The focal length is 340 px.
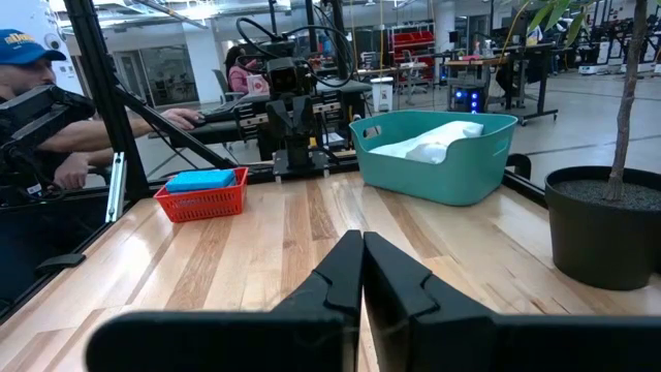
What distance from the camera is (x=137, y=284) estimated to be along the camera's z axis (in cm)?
43.0

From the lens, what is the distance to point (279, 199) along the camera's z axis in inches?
25.80

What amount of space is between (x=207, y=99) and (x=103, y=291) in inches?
188.90

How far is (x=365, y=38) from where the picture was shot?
190.97 inches

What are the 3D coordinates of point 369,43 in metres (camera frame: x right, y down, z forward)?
(0.563, -2.103, 4.883)

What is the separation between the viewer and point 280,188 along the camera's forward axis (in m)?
0.71

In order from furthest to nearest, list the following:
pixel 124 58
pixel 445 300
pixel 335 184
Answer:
1. pixel 124 58
2. pixel 335 184
3. pixel 445 300

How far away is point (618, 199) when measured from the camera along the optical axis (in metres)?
0.34

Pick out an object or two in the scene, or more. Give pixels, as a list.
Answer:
- person [23,78]

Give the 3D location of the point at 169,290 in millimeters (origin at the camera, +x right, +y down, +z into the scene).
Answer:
(-198, 127, 412)

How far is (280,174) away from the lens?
737 mm

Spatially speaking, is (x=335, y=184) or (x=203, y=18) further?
(x=203, y=18)

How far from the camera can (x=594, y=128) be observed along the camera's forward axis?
12.762ft

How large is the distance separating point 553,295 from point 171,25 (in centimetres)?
527.1

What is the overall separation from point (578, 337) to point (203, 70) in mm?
5253

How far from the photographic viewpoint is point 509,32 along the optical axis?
4265 millimetres

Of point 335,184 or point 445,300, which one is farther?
point 335,184

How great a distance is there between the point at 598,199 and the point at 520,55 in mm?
4815
